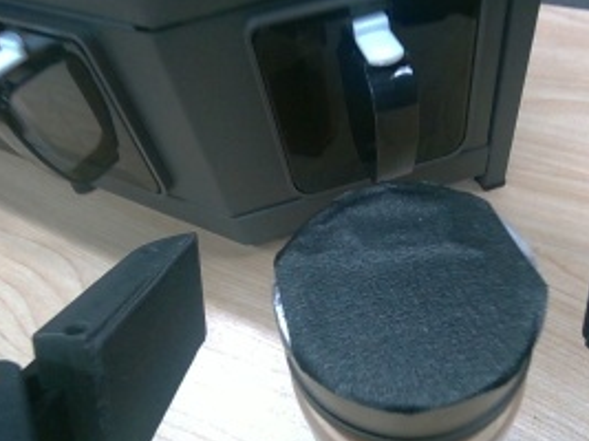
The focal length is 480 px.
Operator: Out of the point at (455,329) and the point at (43,223), which one is the farther away?
Robot: It's the point at (43,223).
Operator: Out of the point at (208,276) and the point at (16,16), which one is the farther away?
Robot: It's the point at (208,276).
Operator: Out of the point at (457,157) and the point at (572,334), which one is the farther away?
Robot: It's the point at (457,157).
Operator: What's the depth of the point at (468,142) in this frame? Round it.
Robot: I'd say 24 centimeters.
Operator: What distance is there between the point at (468,142) and the point at (16,16)? Round it.
Robot: ~21 centimeters
